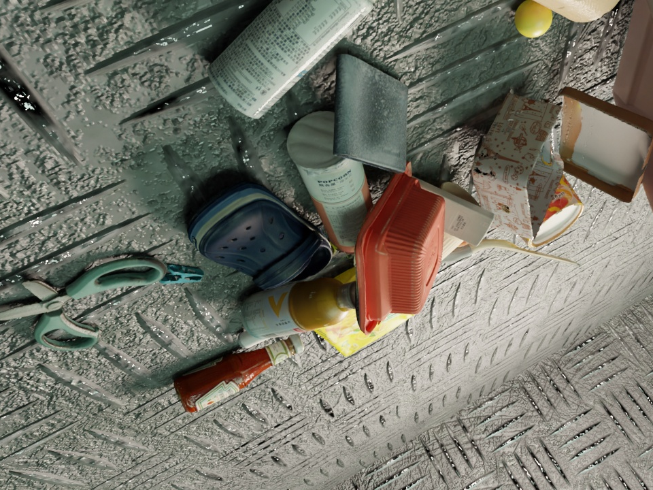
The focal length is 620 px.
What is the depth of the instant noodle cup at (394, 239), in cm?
77.9
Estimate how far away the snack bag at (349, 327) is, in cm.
103.4
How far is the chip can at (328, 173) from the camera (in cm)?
72.3
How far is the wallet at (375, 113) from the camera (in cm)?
63.3
